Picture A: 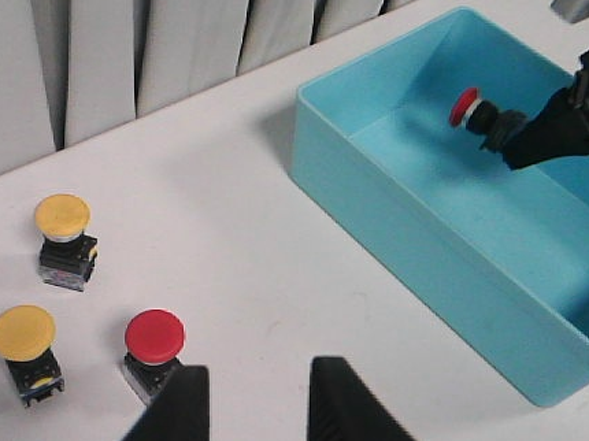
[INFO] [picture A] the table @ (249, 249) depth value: 584mm
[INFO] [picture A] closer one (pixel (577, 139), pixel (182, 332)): pixel (182, 332)
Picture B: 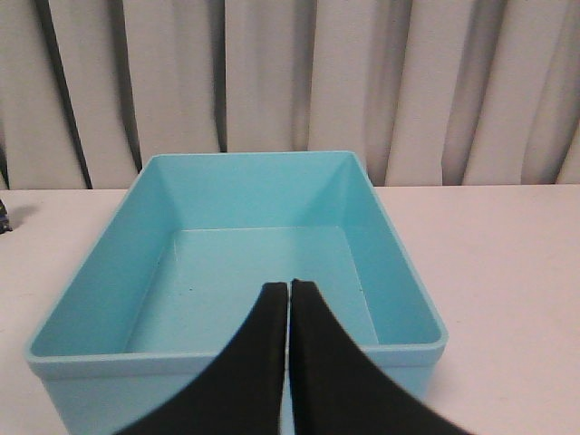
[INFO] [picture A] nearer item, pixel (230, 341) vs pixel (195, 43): pixel (230, 341)
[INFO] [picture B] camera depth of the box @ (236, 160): 531mm
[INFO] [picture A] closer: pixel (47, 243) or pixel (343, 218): pixel (47, 243)
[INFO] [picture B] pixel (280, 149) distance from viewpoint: 672mm
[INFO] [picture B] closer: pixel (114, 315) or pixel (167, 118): pixel (114, 315)
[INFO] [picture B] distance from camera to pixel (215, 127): 646mm
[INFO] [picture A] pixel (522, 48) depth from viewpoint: 659mm
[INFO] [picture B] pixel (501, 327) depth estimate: 426mm
